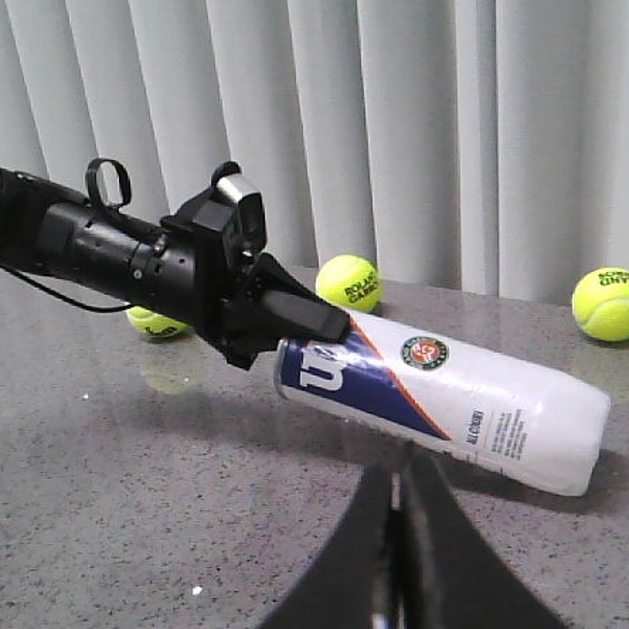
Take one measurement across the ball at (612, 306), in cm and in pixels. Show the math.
Physical span ≈ 6.3 cm
Edges: (612, 268), (612, 340)
Span in pixels = 340 - 268 = 72 px
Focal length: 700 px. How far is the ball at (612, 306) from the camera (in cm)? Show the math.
Depth = focal length * physical span / span in pixels = 700 * 6.3 / 72 = 61.2 cm
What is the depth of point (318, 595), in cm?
7.5
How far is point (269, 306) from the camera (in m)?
0.436
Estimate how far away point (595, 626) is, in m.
0.340
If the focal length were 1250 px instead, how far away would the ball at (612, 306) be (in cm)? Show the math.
Depth = focal length * physical span / span in pixels = 1250 * 6.3 / 72 = 109.4 cm
